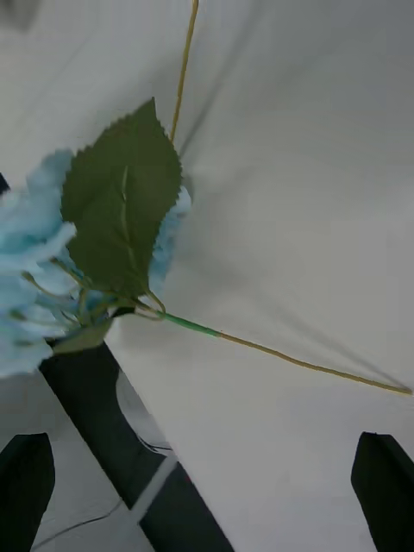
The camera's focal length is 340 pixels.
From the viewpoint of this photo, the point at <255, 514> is 35.3 cm away.
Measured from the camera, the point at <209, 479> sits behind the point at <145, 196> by 16.5 cm.
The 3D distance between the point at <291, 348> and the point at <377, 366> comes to 6.0 cm.
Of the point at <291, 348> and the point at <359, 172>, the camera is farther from the point at <291, 348>.
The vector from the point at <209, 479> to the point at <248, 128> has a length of 35.2 cm.
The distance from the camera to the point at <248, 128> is 21.3 cm.
